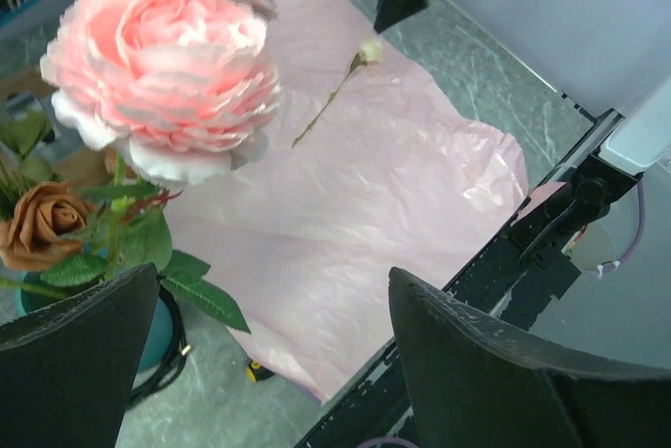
If the image were rotated by 180 degrees, would the pink rose at 158,66 lie to the right or left of the bloom at 53,210?
Answer: left
Does dragging the pink rose at 158,66 leftward take it away from the middle of the image?
Answer: yes
Imagine wiping the image blank with a sideways stroke beginning at the right border. Does the bloom at 53,210 vanish ahead of the centre point?
Answer: no
After applying np.flipud to the image, which would appear higher, the pink rose at 158,66 or the bloom at 53,210?
Answer: the bloom
Which side of the photo, top or bottom, should a crop start from so that the bloom at 53,210 disappears before the pink rose at 158,66?
Answer: bottom
